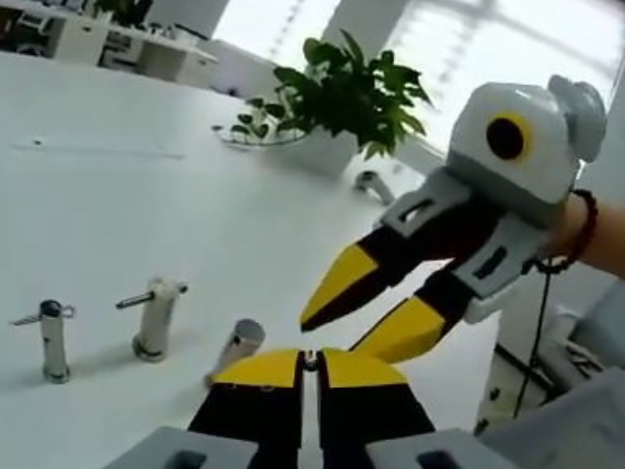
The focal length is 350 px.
<question>Hey, which is nearer the camera, the bare metal pin at (238, 347) or the end metal pin at (54, 337)?</question>
<answer>The end metal pin</answer>
<question>Less than 49 cm between the lens and the surface at (127, 238)?</question>
<answer>Yes</answer>
<question>Which sits closer to the camera, the surface at (573, 113) or the surface at (458, 140), in this frame?</question>
<answer>The surface at (573, 113)</answer>
<question>Compute the depth of the surface at (199, 62) in camera coordinates.</question>
<answer>294.5 cm</answer>
<question>Distance of the surface at (152, 376) from the lens?</question>
<answer>20.8 cm</answer>
<question>I'd like the distance from the camera to the surface at (513, 311).</question>
<answer>208.9 cm</answer>
<question>The bare metal pin at (238, 347) is how far from the end metal pin at (54, 337)?</question>
<answer>11.1 cm</answer>
<question>What's the distance to the surface at (583, 233) from the camera position?</question>
<answer>19.3 cm</answer>
